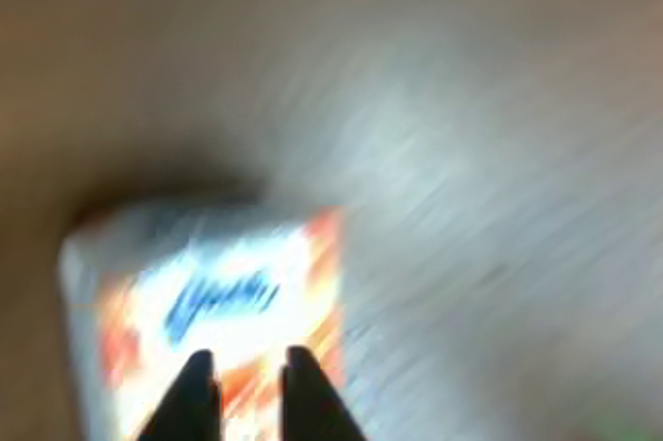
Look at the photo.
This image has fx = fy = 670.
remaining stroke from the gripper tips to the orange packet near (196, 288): 3 centimetres.
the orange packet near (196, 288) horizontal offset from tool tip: Left: 1 centimetre.
